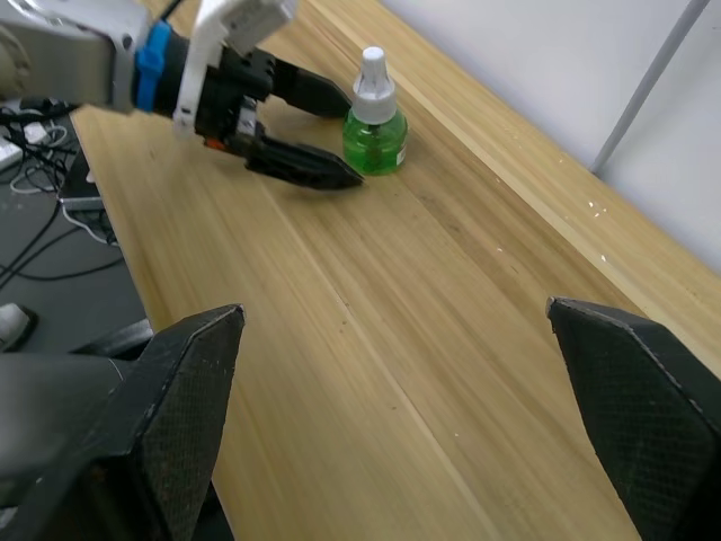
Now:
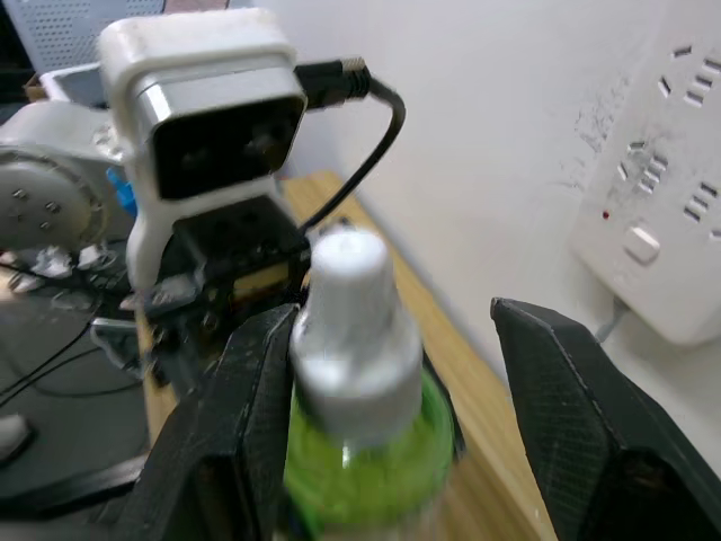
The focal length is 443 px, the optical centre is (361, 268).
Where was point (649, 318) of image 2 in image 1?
out of view
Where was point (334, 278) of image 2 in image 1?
moved
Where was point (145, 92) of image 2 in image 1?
out of view
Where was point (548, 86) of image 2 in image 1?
out of view
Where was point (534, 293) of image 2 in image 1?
out of view
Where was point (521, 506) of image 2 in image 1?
[592, 268]
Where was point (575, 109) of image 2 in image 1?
out of view
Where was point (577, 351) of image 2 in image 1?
on the gripper
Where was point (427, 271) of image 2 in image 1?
[439, 22]
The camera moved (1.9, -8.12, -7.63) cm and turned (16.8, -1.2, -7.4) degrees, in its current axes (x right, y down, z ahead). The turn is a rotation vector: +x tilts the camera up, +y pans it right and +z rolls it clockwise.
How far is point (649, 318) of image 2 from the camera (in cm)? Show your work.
In image 1: out of view, so can't triangulate
Depth ≈ 20.4 cm
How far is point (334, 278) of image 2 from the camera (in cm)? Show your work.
In image 1: it moved, so can't triangulate
Depth ≈ 7.3 cm
